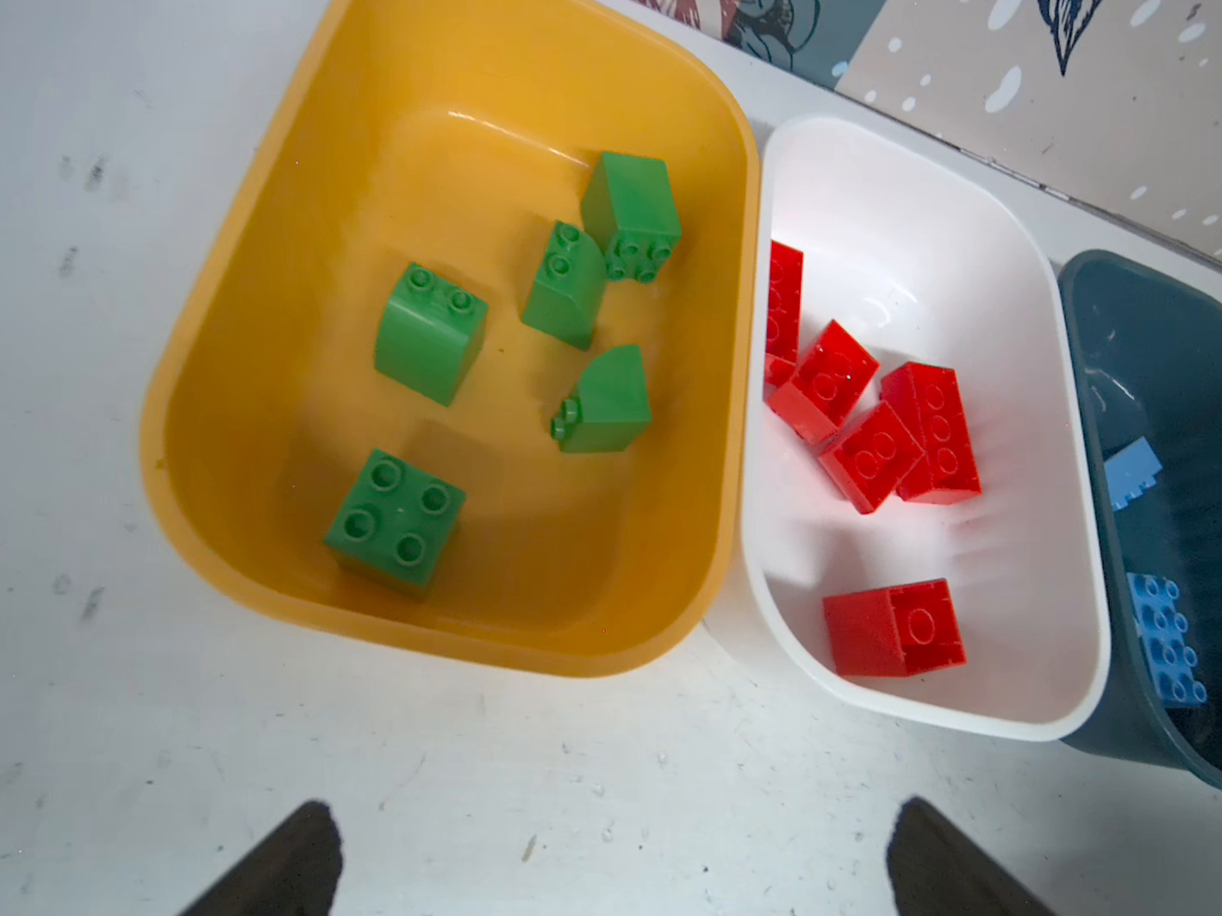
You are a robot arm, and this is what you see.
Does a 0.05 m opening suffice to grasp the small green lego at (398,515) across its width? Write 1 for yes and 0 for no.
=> 1
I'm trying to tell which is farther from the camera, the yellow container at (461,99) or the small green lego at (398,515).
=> the yellow container
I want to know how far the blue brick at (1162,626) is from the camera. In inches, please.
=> ~11.7 in
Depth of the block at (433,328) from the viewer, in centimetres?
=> ~21.2 cm
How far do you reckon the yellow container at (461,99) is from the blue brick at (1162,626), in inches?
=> ~16.6 in
